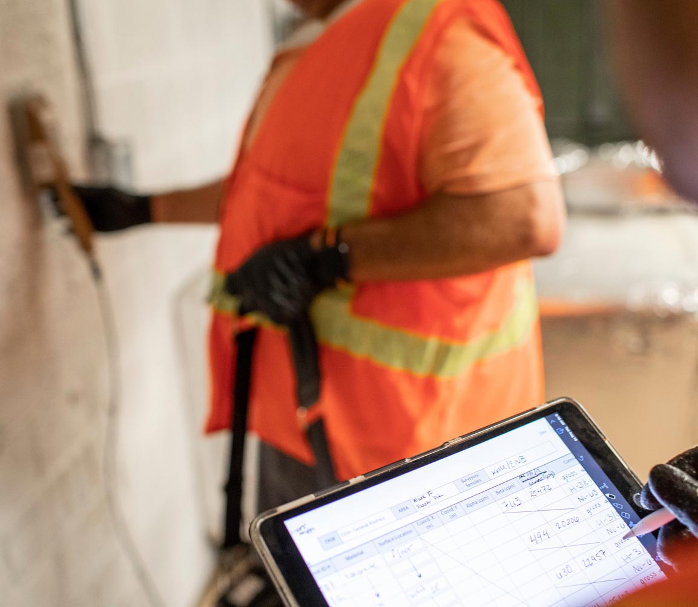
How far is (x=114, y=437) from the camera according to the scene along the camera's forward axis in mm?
1256

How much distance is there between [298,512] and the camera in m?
0.45

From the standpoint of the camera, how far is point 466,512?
47 centimetres

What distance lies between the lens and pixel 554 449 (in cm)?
51

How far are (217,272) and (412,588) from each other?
745mm

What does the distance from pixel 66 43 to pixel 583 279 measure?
50.7 inches

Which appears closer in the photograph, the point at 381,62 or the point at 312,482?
the point at 381,62

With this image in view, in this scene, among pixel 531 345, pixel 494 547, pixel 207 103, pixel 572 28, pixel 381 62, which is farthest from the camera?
pixel 572 28

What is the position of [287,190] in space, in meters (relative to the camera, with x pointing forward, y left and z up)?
(0.95, 0.09, 0.16)

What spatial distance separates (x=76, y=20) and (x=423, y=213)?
68 centimetres

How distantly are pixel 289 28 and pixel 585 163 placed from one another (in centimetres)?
111

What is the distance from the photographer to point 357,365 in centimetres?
98

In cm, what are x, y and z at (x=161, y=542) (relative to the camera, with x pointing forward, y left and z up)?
(146, 41, -53)

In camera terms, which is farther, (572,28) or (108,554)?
(572,28)

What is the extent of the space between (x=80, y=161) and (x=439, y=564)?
959 mm

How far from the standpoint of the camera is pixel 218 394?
1134 mm

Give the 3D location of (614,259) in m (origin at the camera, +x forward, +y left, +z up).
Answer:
(1.76, -0.70, 0.12)

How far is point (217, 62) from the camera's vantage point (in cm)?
177

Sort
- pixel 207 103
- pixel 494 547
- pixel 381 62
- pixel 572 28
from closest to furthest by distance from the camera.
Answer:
pixel 494 547 → pixel 381 62 → pixel 207 103 → pixel 572 28

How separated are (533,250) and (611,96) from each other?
1.94 meters

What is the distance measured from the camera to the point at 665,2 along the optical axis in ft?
0.76

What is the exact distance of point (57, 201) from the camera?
1.05 metres

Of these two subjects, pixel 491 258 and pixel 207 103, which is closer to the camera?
pixel 491 258
